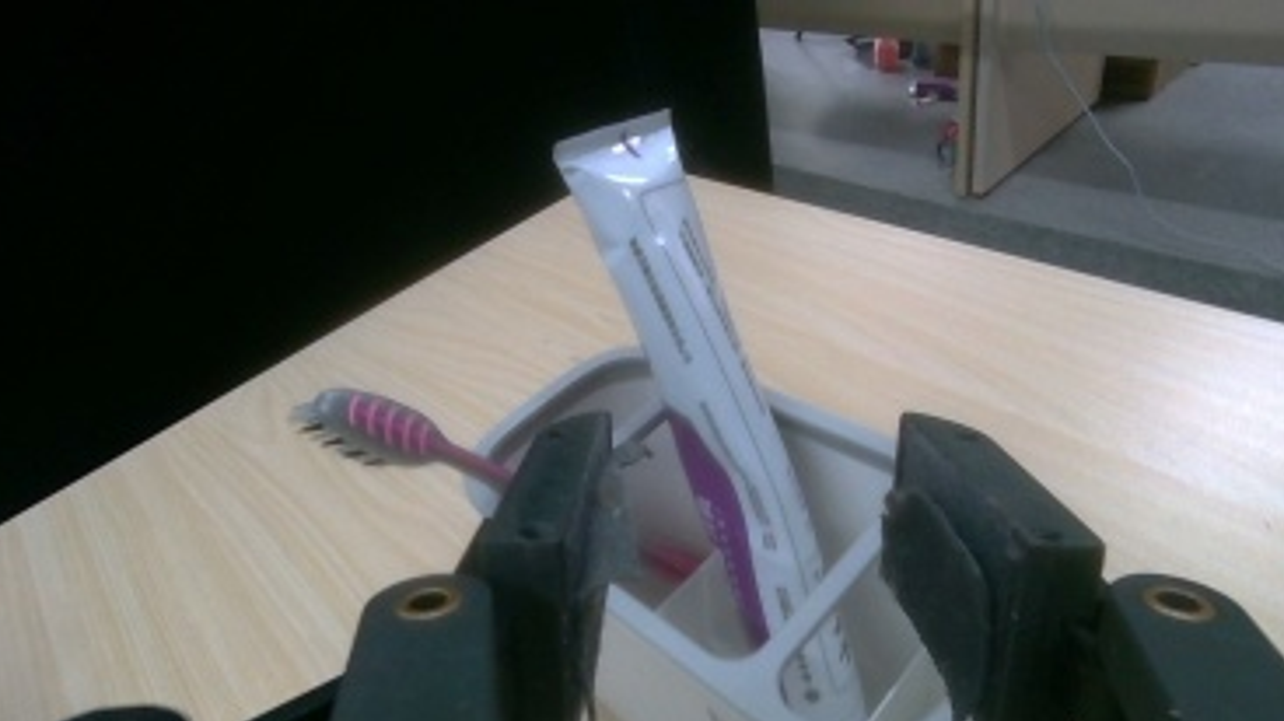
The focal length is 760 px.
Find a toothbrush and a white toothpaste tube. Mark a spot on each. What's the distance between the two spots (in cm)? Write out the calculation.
Toothbrush: at (383, 432), depth ≈ 16.0 cm
White toothpaste tube: at (621, 159), depth ≈ 18.4 cm
Gap across the image ≈ 8.1 cm
Depth gap = 18.4 - 16.0 = 2.4 cm
Straight-line distance = sqrt(gap across the image^2 + depth gap^2) = sqrt(8.1^2 + 2.4^2) = 8.4 cm
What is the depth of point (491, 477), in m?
0.20
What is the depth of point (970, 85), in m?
1.59
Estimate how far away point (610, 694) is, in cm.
25.0
